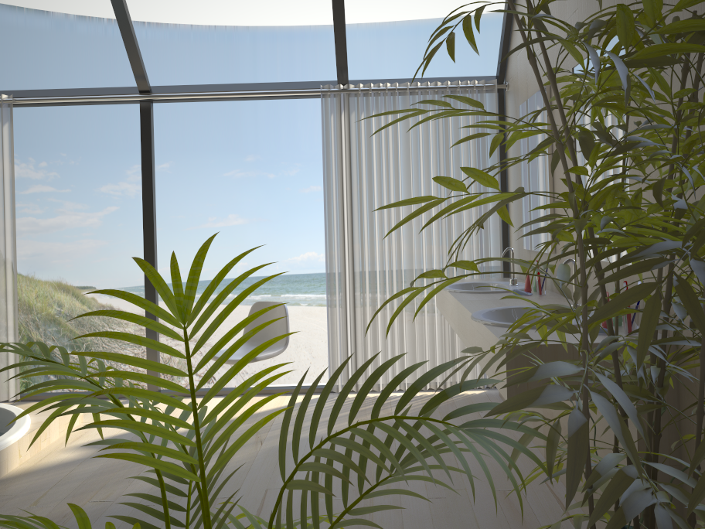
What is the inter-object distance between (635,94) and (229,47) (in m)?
14.6

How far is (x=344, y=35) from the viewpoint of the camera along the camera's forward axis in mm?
4362

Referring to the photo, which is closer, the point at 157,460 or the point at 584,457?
the point at 584,457

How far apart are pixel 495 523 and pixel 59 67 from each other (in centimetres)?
1354

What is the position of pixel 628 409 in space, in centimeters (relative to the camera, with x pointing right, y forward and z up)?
(31, 77, -16)

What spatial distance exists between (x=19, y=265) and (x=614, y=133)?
1305cm

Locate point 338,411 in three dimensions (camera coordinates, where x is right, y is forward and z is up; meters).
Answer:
(-0.02, 1.03, -0.22)

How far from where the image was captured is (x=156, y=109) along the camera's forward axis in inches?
567

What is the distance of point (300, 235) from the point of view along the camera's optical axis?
15.0 meters

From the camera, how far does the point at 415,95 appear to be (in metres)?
4.53

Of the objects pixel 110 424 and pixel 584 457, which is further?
pixel 110 424

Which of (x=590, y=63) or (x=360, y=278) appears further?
(x=360, y=278)

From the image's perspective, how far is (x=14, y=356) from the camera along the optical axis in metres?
4.77

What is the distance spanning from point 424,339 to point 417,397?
0.38m

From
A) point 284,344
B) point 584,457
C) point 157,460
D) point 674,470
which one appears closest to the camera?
point 584,457

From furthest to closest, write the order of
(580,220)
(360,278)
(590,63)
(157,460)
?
1. (360,278)
2. (590,63)
3. (157,460)
4. (580,220)

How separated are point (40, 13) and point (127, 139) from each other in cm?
290

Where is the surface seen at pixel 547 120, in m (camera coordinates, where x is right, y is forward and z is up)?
(1.00, 3.45, 0.74)

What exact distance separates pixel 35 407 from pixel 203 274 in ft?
45.3

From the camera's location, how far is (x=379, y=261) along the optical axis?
4.66 meters

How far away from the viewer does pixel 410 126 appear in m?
4.56

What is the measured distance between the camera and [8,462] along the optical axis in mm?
3445

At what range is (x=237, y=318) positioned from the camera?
1503 centimetres
